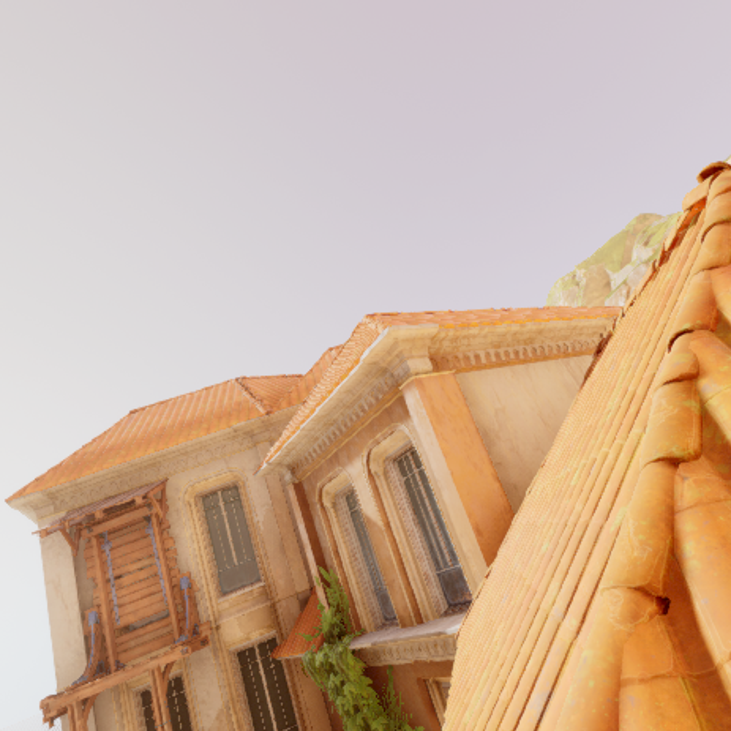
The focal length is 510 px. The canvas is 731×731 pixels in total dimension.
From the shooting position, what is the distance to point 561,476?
11.8 ft

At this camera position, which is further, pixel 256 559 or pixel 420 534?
pixel 256 559

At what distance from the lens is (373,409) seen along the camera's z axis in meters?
8.39

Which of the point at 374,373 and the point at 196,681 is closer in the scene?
the point at 374,373

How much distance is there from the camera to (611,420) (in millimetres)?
2623

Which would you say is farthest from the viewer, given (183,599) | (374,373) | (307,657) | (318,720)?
(183,599)

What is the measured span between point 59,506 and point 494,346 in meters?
11.7

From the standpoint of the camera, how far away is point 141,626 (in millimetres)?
12964

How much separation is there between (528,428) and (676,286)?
5825mm

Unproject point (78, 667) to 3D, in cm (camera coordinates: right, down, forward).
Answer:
(-640, 685, 1223)

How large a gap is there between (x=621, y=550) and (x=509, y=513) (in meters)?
6.04

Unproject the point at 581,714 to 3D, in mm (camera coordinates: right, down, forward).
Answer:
(446, 717, 994)

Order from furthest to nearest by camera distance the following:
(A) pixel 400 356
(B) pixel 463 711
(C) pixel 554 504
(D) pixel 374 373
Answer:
1. (D) pixel 374 373
2. (A) pixel 400 356
3. (C) pixel 554 504
4. (B) pixel 463 711

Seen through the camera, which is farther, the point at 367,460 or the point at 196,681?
the point at 196,681

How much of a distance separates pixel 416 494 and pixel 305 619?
212 inches

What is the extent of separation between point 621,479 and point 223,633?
1300cm

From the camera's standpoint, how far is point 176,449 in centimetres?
1353

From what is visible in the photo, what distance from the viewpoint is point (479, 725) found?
2160 millimetres

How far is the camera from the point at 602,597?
120 cm

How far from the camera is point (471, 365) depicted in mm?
8106

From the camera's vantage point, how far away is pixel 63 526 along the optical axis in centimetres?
1187

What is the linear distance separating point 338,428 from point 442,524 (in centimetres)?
262

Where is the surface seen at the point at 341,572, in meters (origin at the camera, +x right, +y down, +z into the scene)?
(-0.41, 4.15, 10.21)
